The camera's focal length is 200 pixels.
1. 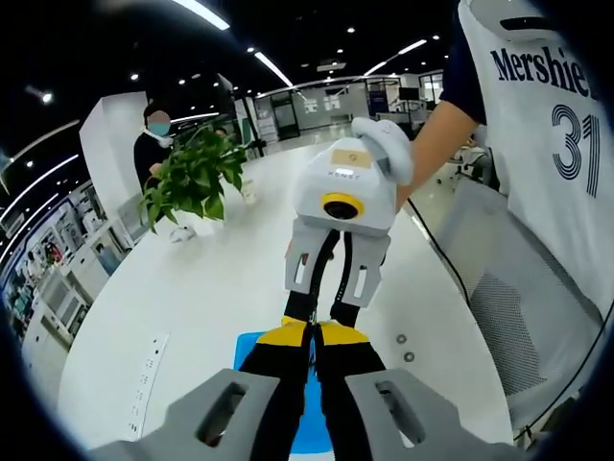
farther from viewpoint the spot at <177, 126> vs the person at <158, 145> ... The spot at <177, 126>
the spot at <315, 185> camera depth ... 12 cm
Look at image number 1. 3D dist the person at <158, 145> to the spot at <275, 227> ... 119 cm
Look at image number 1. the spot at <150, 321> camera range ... 34 cm
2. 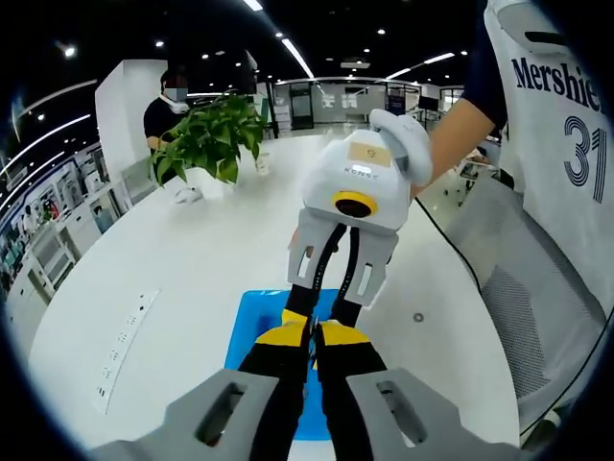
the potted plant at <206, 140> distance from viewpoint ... 45 cm
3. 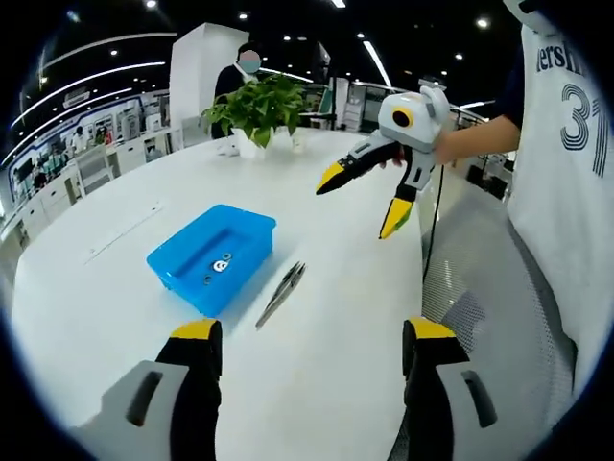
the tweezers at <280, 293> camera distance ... 25 cm
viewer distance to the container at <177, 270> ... 25 cm
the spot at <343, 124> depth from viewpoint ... 581 cm
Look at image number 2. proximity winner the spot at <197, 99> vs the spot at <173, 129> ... The spot at <173, 129>
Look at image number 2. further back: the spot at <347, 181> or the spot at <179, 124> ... The spot at <179, 124>
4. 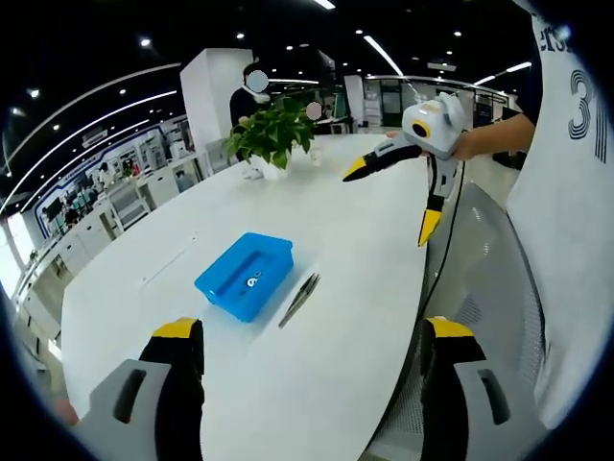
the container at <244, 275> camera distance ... 39 cm
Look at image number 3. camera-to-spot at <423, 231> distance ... 40 cm
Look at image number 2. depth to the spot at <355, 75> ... 466 cm
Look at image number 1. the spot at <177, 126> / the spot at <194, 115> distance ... 59 cm
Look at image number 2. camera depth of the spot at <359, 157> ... 11 cm
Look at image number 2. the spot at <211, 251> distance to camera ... 39 cm
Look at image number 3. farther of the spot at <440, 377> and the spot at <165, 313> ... The spot at <165, 313>
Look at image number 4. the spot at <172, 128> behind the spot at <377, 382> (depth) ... 348 cm
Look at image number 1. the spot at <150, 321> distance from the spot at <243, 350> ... 32 cm
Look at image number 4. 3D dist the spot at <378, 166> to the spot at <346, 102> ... 175 cm
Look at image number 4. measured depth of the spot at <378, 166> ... 29 cm
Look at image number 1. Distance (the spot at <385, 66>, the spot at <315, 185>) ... 656 cm
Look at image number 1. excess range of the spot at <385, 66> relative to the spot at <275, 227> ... 352 cm
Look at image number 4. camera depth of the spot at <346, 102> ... 162 cm
